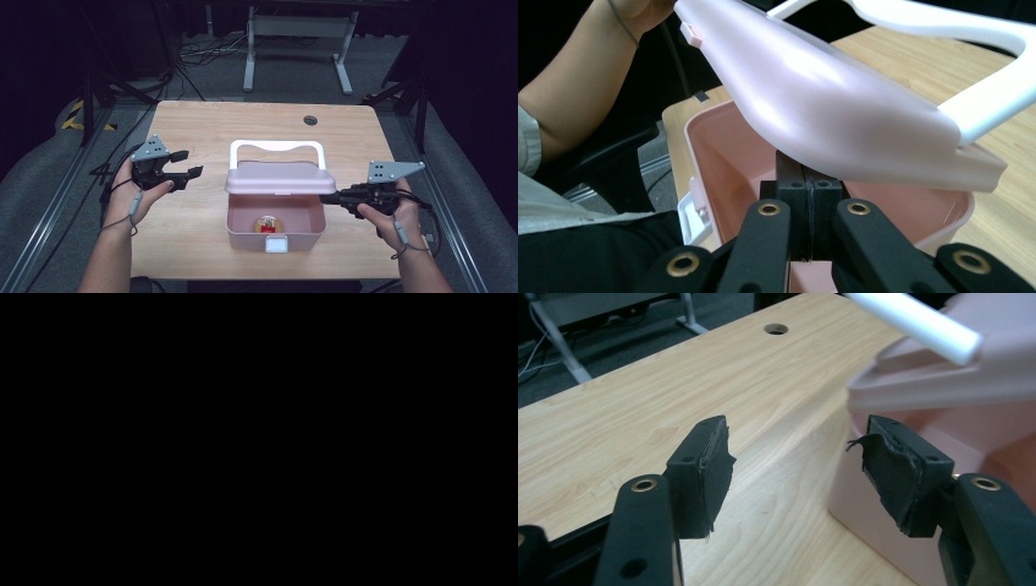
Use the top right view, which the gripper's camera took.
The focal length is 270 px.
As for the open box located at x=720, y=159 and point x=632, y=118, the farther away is point x=632, y=118.
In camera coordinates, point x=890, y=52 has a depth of 556 millimetres.
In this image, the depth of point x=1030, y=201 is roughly 277 millimetres.
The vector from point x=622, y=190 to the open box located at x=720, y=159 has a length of 252 millimetres.
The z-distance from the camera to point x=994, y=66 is 453 millimetres.
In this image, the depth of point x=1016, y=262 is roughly 241 millimetres.
